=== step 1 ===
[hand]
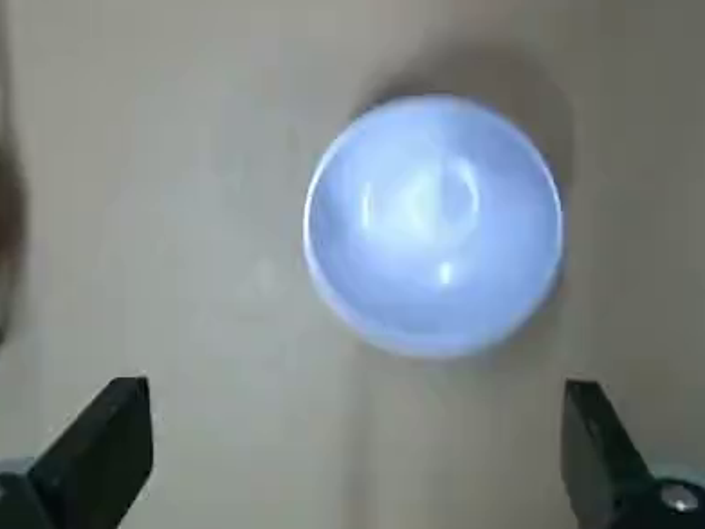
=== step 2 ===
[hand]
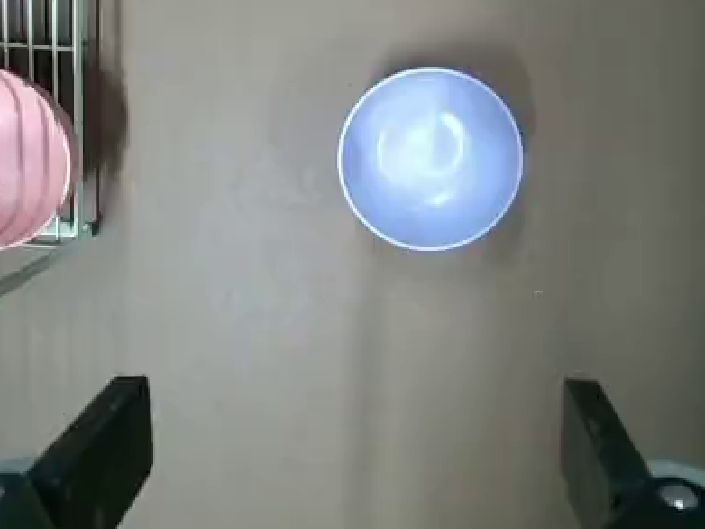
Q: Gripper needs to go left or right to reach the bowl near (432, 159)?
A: Right
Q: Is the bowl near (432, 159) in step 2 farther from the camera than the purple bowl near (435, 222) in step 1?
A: Yes
